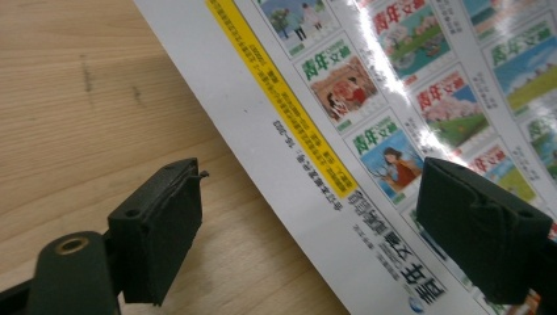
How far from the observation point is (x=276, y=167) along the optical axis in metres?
0.11

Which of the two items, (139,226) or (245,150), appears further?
(245,150)

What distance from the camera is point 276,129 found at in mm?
112

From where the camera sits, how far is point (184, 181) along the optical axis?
0.08 m

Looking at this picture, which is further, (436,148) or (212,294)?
(436,148)

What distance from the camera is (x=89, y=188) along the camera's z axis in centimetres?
11.6

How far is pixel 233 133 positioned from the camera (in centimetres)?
10.9

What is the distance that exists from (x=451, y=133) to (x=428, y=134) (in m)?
0.01

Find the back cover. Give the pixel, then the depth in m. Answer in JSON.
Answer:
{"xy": [367, 112], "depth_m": 0.121}

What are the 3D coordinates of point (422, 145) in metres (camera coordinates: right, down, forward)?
(0.062, -0.006, 0.124)

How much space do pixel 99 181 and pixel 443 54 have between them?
16.0 cm

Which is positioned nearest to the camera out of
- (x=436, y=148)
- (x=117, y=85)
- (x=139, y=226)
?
(x=139, y=226)

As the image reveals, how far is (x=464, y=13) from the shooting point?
0.13 m

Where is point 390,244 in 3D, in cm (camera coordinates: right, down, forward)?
(4.4, 3.4, 11.1)

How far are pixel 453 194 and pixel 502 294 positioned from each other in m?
0.03

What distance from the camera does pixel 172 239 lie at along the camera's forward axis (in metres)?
0.07

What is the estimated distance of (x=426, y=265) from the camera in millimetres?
108

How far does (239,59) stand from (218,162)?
0.156ft
